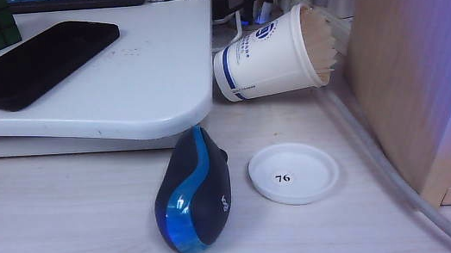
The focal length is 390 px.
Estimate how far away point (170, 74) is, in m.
0.344
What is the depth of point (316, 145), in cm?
33.9
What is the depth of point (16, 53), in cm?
38.9
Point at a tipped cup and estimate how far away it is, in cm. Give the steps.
Position in the image: (273, 56)
Opposite edges: (270, 22), (283, 92)
Apparent span = sqrt((283 - 270)^2 + (92 - 22)^2) = 71 px
Actual span: about 6.3 cm
Distance from the camera = focal length * actual span / apparent span = 390 * 6.3 / 71 = 34.6 cm
